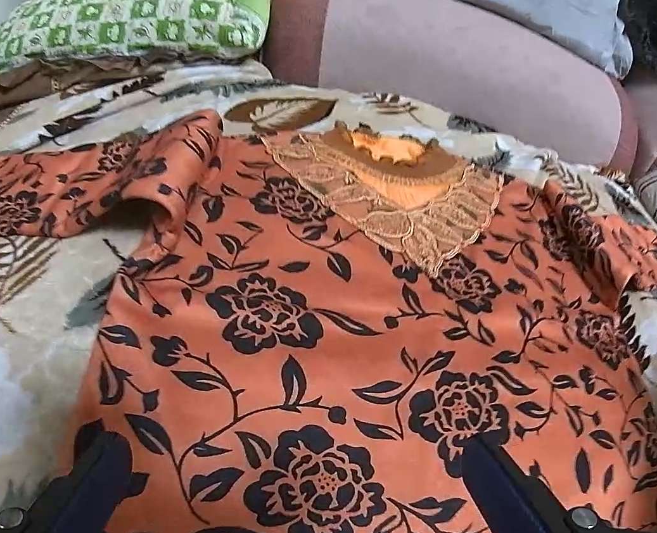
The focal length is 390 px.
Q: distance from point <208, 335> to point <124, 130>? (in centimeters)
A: Approximately 32.2 centimetres.
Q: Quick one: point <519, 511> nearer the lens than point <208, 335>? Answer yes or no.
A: Yes.
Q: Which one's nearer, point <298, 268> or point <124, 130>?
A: It's point <298, 268>.
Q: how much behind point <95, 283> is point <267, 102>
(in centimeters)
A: It's 25.9 centimetres deeper.
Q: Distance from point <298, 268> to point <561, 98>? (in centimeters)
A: Roughly 68.1 centimetres.
